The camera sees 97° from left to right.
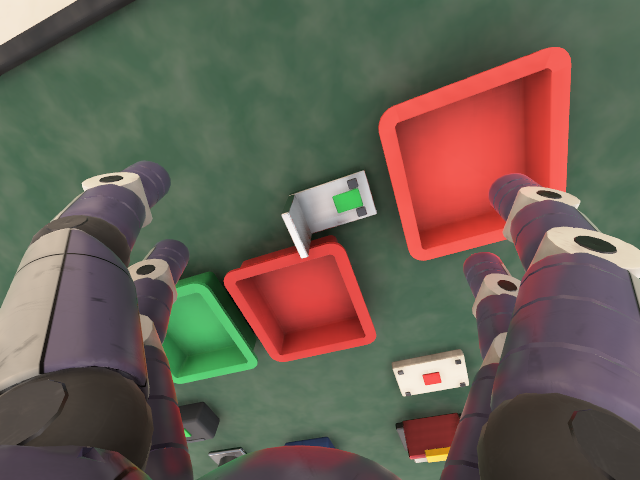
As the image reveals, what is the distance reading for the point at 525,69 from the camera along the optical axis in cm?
20.7

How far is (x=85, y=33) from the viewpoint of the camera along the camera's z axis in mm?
242

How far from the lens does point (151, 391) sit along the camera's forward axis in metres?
0.113

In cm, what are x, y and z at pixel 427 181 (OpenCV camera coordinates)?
(10.8, -5.9, 28.7)

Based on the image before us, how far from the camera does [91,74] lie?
0.842ft

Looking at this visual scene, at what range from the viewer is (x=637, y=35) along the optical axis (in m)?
0.226

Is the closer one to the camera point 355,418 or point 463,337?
point 463,337

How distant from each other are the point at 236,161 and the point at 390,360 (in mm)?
346

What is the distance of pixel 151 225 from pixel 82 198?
0.726ft

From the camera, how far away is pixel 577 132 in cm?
26.2

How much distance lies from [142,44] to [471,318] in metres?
0.463

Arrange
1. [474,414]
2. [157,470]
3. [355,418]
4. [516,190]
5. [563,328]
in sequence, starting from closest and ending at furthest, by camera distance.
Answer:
[563,328] < [157,470] < [474,414] < [516,190] < [355,418]

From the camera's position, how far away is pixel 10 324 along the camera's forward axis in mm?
63

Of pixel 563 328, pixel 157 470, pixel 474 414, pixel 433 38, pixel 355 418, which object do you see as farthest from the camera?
pixel 355 418

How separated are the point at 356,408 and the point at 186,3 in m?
0.565

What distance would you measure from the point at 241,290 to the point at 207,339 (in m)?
0.146

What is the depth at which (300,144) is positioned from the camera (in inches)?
10.94

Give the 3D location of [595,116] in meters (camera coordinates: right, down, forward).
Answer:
(0.246, -0.110, 0.255)

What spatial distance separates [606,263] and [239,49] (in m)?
0.278

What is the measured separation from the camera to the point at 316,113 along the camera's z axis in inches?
10.39

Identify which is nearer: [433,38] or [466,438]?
[466,438]

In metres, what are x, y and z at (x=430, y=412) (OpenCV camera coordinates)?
(0.186, 0.290, 0.479)

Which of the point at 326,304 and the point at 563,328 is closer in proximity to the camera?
the point at 563,328
